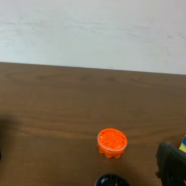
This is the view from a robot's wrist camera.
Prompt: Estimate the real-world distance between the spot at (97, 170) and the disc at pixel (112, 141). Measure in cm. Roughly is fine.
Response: 5 cm

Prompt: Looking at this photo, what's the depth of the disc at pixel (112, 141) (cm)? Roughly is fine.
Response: 30 cm

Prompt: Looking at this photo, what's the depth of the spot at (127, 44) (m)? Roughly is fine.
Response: 0.57 m

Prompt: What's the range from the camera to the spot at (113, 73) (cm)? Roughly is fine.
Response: 60 cm

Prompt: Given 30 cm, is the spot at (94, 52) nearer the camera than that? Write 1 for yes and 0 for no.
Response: 0

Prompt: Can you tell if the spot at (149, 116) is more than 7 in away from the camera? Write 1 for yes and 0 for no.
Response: 1

